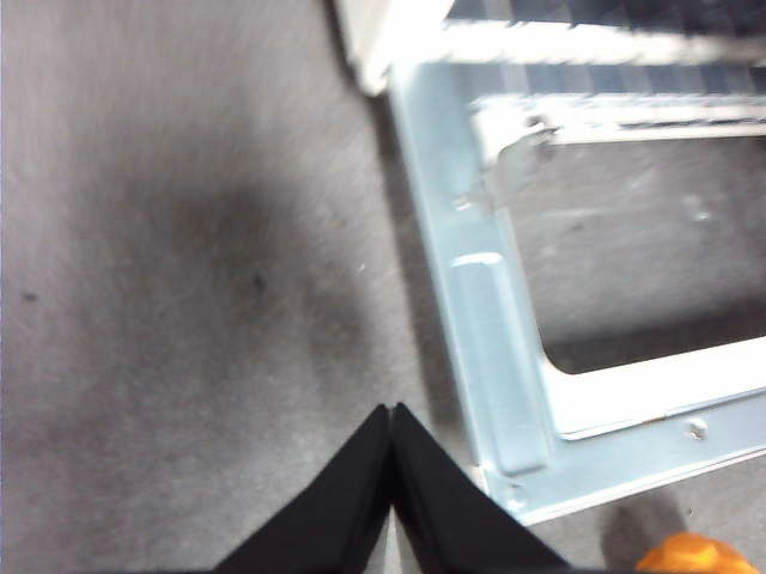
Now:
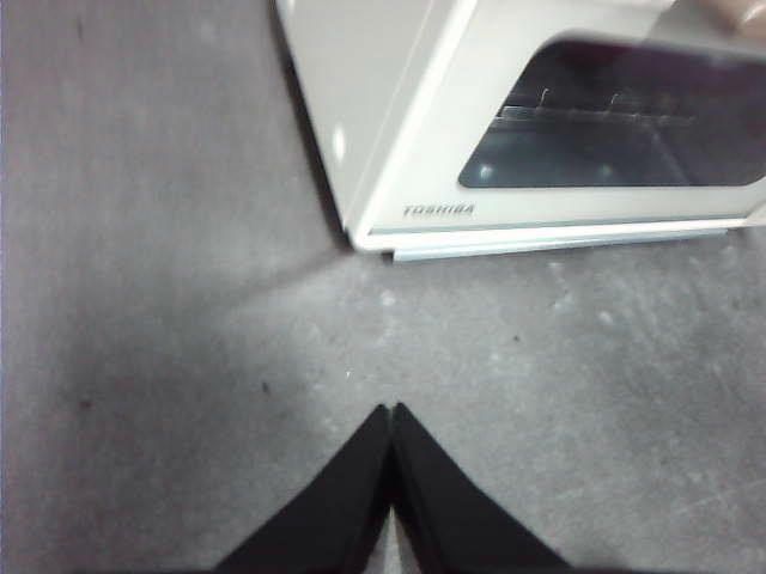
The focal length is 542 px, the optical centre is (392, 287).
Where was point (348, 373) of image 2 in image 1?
[363, 267]
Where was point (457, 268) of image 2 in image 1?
hidden
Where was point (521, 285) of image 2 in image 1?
[591, 156]
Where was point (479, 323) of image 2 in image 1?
[532, 206]
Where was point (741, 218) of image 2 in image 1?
out of view
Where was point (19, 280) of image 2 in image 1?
out of view
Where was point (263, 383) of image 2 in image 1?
[257, 276]
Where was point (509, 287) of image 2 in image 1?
[575, 159]
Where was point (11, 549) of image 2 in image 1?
out of view
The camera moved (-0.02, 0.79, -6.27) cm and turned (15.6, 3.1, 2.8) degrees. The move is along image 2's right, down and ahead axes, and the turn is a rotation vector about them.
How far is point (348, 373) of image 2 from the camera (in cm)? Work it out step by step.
Same point in image 1: (363, 267)
Lens distortion: small
Corrected for the turn = (363, 267) rotated by (-15.6, -3.1, -2.8) degrees = (335, 419)
Shift in y = 419 - 373 = 46 px
Pixels from centre = 419 - 287 = 132 px
Depth = (focal length * move down - pixels from centre * move ahead) / shift = (542 * 0.79 - 132 * (-6.27)) / 46 = (428.18 - (-827.64)) / 46 = 1255.82 / 46 = 27.3 cm
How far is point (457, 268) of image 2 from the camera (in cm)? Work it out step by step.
Same point in image 1: hidden, so can't triangulate
Depth ≈ 33.6 cm
